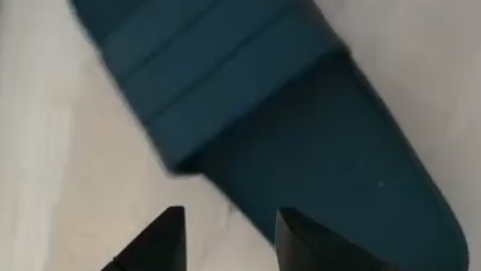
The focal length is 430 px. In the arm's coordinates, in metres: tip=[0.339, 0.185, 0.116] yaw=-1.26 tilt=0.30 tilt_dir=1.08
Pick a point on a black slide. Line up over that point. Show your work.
Black slide: at (281, 151)
Spot straight below the gripper: (257, 161)
Offset right in the image ≈ 0.011 m
Offset up in the image ≈ 0.005 m
Image right, in the arm's axes = (cos(yaw), sin(yaw)) = (cos(-1.26), sin(-1.26)) = (0.306, -0.952)
Image up, in the arm's axes = (-sin(yaw), cos(yaw)) = (0.952, 0.306)
Move = offset right × image right + offset up × image up = 0.011 × (0.306, -0.952) + 0.005 × (0.952, 0.306) = (0.008, -0.009) m
Target = tip + move = (0.339, 0.185) + (0.008, -0.009) = (0.347, 0.176) m
Distance to move = √(0.008² + (-0.009)²) = 0.012 m
Lined up to begin with (within 0.02 m)? 0.012 < 0.02, so yes
